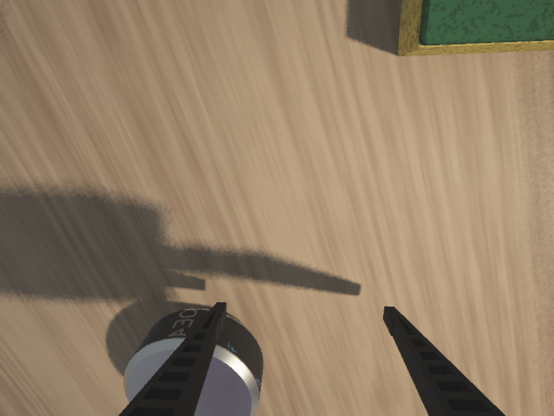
Query: From the camera's point of view, is the can at (225, 372) more than 10 cm away? Reply YES or NO.
Result: YES
Query: Camera-to-spot at pixel (275, 319) range? Roughly is fine.
Result: 20 cm
Query: Let me know whether the spot at pixel (364, 57) is farther from the camera than 29 cm. Reply YES or NO.
Result: NO
Query: What is the distance between the can at (225, 372) and the spot at pixel (48, 217), measured point to point? Roughly is fine.
Result: 14 cm
Query: Guess how far the spot at pixel (264, 18) is from the lens. Roughly is fine.
Result: 15 cm
Query: What's the distance between the spot at pixel (20, 74) and the spot at pixel (53, 64)? Roughly is fine.
Result: 2 cm
Query: How far does the camera sit from the spot at pixel (48, 217)? Roughly is fine.
Result: 19 cm
Query: I want to know how far the spot at pixel (20, 74) is from the camera. Roughly is fine.
Result: 16 cm
